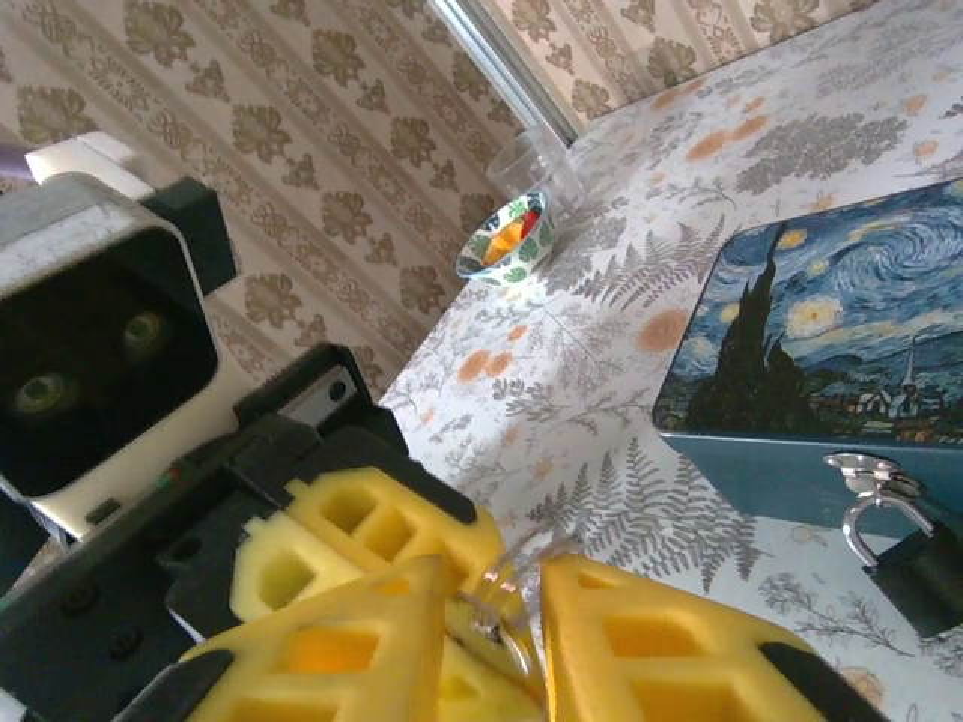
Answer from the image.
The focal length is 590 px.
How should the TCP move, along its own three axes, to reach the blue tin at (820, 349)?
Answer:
right: 13.0 cm; down: 2.4 cm; forward: 13.9 cm
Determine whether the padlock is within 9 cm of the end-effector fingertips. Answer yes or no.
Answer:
no
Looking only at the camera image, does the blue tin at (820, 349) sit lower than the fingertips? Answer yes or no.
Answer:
no
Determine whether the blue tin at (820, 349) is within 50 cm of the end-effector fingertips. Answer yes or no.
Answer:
yes
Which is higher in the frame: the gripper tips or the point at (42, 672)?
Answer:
the gripper tips
